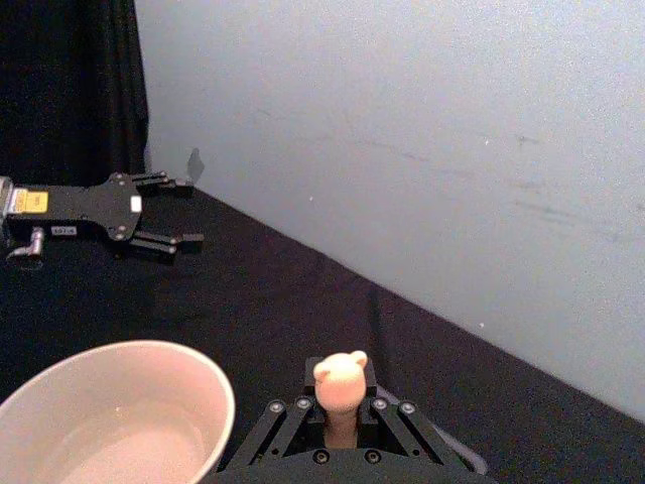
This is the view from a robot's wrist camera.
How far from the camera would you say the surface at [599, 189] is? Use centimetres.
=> 34.4cm
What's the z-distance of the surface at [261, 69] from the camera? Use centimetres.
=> 60.6cm
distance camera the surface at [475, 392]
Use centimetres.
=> 36.8cm
